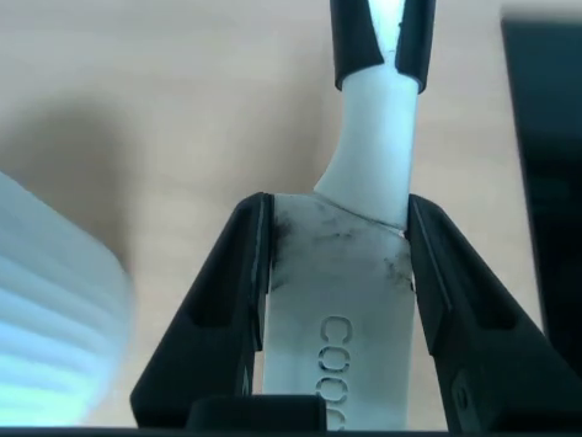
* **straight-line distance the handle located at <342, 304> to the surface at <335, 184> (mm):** 38
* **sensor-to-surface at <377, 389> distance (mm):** 125
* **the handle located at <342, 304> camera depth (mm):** 126
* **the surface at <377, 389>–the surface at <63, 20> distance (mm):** 642
